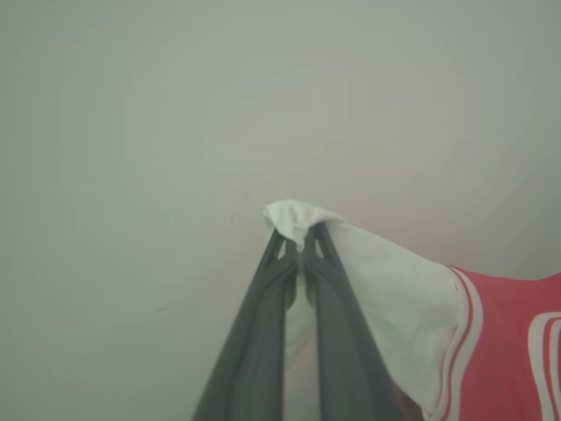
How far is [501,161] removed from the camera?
0.36 meters

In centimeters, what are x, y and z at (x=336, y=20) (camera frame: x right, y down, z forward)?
(5.7, -19.8, 28.4)

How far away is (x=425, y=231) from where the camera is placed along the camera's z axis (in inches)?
15.11

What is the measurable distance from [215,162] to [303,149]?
0.10 meters

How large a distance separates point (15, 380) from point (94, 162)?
329 mm

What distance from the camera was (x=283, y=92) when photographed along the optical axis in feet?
0.99

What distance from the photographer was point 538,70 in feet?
1.06

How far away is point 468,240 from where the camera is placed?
0.40m

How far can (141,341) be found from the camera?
39.0 centimetres

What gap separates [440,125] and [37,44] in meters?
0.43

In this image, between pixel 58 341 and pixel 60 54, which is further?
pixel 58 341

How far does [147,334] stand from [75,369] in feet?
0.36

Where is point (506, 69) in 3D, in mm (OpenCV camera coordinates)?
(285, -178, 320)

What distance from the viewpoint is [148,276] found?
0.36 meters

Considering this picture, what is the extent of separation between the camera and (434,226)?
38.3cm

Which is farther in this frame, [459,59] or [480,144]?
[480,144]

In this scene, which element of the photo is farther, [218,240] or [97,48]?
[218,240]
